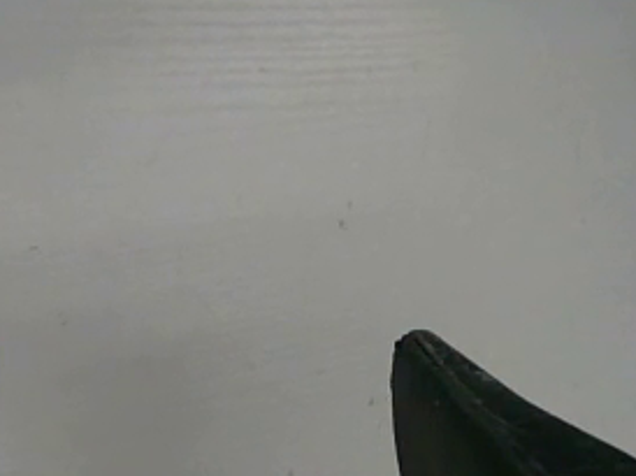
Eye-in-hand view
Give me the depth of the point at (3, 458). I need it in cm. I'd say 27.8 cm.
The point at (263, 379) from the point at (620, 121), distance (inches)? They're about 6.8 in apart.
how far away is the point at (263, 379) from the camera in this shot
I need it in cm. Close to 31.5 cm.
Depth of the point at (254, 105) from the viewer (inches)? Close to 11.7 in.
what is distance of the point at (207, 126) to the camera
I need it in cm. Roughly 29.0 cm from the viewpoint.
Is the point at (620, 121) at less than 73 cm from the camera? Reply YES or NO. YES
